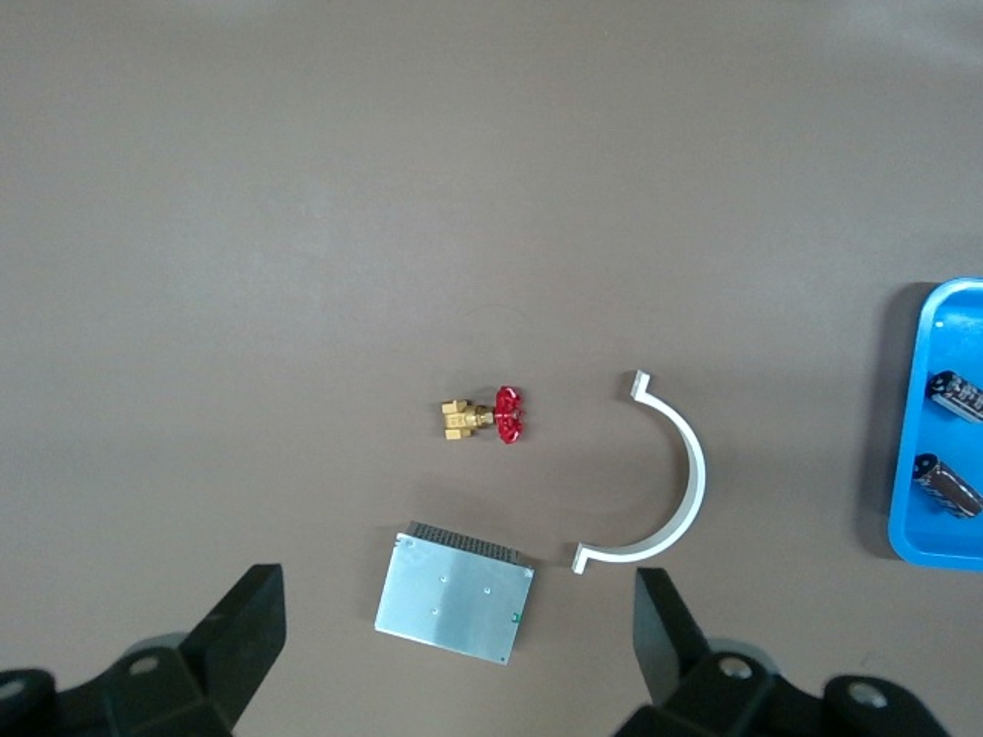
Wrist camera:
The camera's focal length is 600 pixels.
Say someone nudges the white curved clamp straight toward the middle of the picture. Would it slide right or left? -> Left
If the robot clears objects from left to right in the image, which does it pick first, the electrolytic capacitor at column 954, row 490 or the white curved clamp? -> The white curved clamp
Sweeping your eyes across from the left edge, would the electrolytic capacitor be seen after or before the midpoint? -> After
